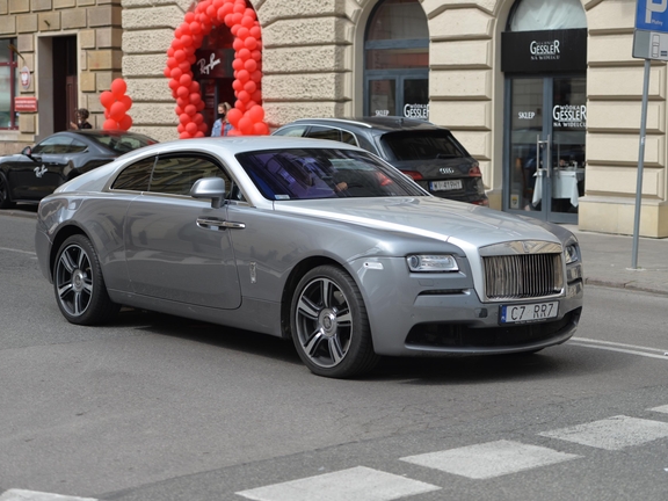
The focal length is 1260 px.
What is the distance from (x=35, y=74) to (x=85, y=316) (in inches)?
860

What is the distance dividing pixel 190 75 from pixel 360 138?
11.0m

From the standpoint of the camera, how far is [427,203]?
333 inches

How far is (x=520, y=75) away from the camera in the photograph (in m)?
19.7

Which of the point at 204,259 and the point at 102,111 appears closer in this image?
the point at 204,259

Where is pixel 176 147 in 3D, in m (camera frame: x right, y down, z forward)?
(-1.13, -0.74, 9.06)

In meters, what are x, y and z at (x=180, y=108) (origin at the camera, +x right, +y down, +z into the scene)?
(-3.07, -2.83, 25.08)

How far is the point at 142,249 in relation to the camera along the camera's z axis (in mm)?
8931

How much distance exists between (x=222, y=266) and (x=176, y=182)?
98 cm

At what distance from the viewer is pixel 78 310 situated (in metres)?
9.62

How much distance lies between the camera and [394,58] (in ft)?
71.7

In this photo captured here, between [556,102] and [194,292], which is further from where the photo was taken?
[556,102]

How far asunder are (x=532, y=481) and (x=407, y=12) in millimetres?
17009

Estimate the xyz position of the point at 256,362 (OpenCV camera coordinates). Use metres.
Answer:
(-0.50, 0.73, 8.16)

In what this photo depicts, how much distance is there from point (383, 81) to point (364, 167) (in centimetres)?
1331

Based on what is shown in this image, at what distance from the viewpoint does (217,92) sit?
25596 mm

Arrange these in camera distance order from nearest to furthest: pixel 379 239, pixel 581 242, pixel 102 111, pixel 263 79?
pixel 379 239, pixel 581 242, pixel 263 79, pixel 102 111

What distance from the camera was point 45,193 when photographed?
21.3 meters

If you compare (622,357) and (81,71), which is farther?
(81,71)

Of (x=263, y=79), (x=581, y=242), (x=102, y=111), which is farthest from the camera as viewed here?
(x=102, y=111)

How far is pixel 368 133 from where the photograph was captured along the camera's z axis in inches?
576

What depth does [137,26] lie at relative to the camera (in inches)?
1033

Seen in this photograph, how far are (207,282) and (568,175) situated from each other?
11758mm
